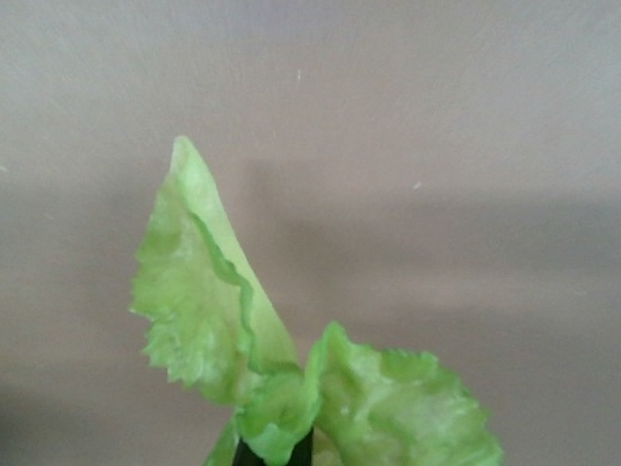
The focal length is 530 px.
(1) Pick the farther one: the point at column 247, row 409 or the point at column 462, row 52.
Solution: the point at column 462, row 52
(2) I need to know which of the point at column 330, row 357 and the point at column 589, row 436 is farther from the camera.
Solution: the point at column 589, row 436
(3) Relative to the camera, is the point at column 306, row 449 farther off than the point at column 500, row 262? True or false?
Solution: false
(4) What distance separates the point at column 276, row 285 from the camera?
Solution: 8.7 inches
(5) Estimate the true distance between the point at column 276, row 285 and the point at column 462, row 52.
Solution: 4.6 inches
